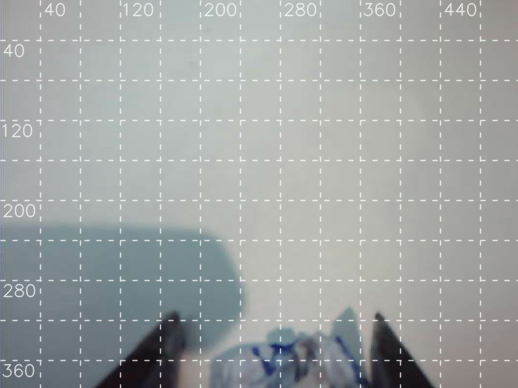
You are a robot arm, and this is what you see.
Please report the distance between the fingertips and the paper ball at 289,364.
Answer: 1.8 cm
